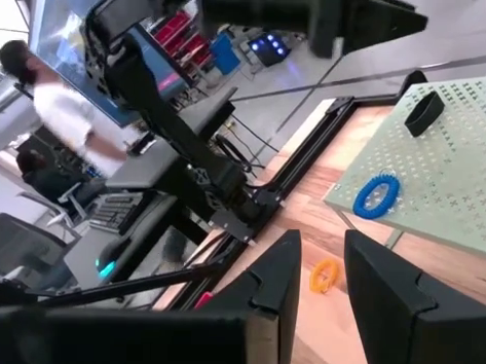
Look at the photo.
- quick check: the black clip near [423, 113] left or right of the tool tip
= right
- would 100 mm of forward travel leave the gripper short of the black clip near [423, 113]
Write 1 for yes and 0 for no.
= 1
